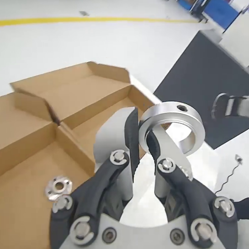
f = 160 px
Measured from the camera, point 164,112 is 0.1m away.
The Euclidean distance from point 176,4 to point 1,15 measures 6.0m.
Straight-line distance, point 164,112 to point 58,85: 0.6m.
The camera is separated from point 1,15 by 1.7m.
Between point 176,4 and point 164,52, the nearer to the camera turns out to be point 164,52.
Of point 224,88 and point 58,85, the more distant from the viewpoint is point 224,88.
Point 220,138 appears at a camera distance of 1.2m.
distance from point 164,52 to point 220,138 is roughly 2.2m
